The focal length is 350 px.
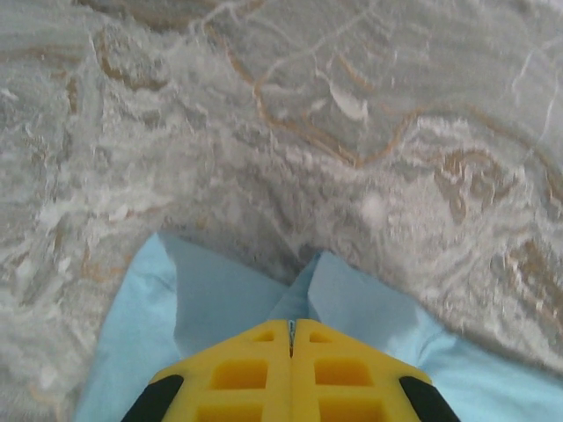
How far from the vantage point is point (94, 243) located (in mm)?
220

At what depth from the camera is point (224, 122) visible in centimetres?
21.9

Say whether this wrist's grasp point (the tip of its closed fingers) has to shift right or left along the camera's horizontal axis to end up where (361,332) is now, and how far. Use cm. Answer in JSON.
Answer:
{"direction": "right", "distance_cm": 4.5}

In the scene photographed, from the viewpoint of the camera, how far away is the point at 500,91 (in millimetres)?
223

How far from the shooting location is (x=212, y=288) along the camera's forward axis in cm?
21.8

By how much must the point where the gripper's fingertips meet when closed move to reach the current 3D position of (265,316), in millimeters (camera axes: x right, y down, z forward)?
(-14, 31, 124)

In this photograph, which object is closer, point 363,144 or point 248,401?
point 248,401

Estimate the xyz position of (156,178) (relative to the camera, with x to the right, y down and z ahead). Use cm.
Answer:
(-8.3, -2.1, 22.0)

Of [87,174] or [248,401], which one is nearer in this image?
[248,401]

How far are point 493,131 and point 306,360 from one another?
21.9 cm

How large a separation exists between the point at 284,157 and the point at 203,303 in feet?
0.346

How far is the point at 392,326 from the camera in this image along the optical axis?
0.699ft

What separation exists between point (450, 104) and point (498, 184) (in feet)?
0.201

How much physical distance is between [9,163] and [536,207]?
1.126ft

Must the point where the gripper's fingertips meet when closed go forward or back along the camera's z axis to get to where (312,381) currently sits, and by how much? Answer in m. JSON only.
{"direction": "back", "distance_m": 0.030}

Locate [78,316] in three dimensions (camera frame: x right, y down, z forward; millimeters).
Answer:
(-135, 68, 222)

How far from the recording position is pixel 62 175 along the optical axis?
0.218 metres

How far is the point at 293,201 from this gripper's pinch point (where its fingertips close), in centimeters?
13.6

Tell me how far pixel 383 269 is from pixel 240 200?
0.337 feet

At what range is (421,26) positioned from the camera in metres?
0.220

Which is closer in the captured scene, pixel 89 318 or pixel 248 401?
pixel 248 401

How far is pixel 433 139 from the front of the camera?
223mm

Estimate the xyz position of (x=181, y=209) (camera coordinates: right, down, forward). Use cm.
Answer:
(-6.7, -0.1, 22.1)

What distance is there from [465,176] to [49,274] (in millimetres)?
278

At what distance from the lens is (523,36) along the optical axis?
22.2 centimetres
